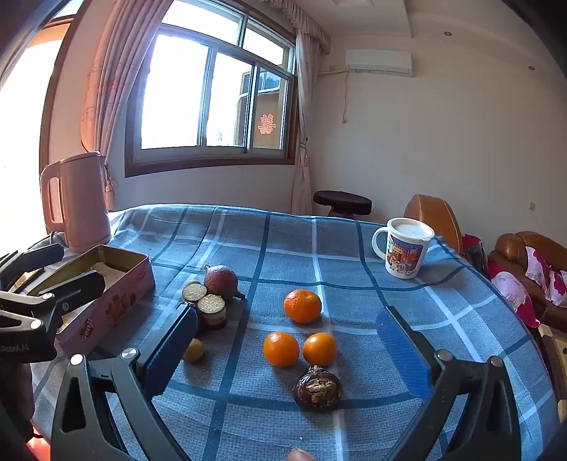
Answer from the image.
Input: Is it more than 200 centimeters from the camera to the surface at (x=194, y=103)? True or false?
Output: false
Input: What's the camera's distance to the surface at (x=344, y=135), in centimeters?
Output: Maybe 226 centimeters.
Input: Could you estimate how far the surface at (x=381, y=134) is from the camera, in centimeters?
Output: Approximately 203 centimeters.
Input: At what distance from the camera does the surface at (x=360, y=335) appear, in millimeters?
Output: Close to 245 millimeters.
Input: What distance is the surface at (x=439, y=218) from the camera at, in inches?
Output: Depth: 42 inches.
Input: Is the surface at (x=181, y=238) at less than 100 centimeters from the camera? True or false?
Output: true
